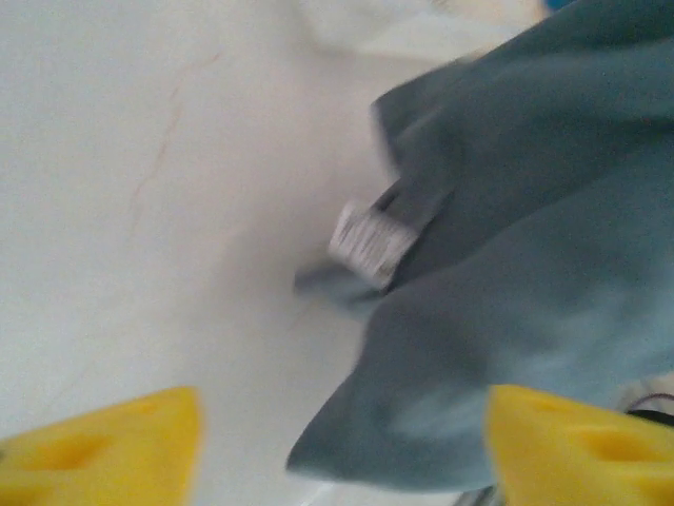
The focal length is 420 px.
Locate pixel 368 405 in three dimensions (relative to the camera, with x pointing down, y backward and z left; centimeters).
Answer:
(6.0, -16.1, -1.2)

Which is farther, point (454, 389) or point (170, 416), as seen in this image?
point (454, 389)

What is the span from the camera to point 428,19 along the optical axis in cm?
44.1

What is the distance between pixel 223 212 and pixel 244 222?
20 mm

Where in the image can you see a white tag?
(369, 242)

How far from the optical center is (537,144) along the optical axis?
17.3cm

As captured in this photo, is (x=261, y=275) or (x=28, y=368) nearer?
(x=28, y=368)

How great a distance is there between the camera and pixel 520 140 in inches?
7.00

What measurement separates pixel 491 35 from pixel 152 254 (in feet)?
1.645

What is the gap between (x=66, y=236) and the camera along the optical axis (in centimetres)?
27.6

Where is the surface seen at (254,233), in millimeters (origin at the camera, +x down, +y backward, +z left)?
(-16, -357, 72)

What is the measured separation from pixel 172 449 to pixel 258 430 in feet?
0.805

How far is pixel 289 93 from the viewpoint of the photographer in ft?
1.418

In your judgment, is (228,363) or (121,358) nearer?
(121,358)

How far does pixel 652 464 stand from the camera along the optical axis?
0.060 m

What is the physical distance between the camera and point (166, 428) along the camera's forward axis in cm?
7.8

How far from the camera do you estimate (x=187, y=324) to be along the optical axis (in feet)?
0.991
